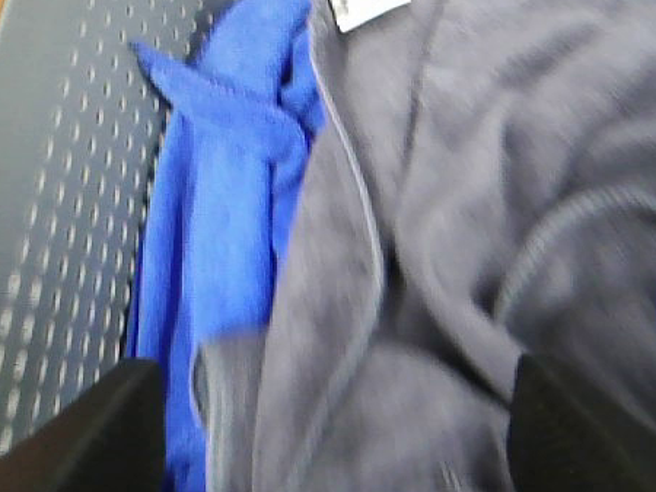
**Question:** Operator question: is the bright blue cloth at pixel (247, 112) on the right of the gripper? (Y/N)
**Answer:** N.

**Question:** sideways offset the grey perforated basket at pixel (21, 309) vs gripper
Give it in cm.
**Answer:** 8.6 cm left.

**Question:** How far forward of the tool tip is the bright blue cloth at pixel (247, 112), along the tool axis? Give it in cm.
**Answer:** Roughly 15.3 cm.

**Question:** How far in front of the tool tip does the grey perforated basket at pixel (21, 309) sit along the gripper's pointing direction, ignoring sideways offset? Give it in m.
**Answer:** Roughly 0.080 m.

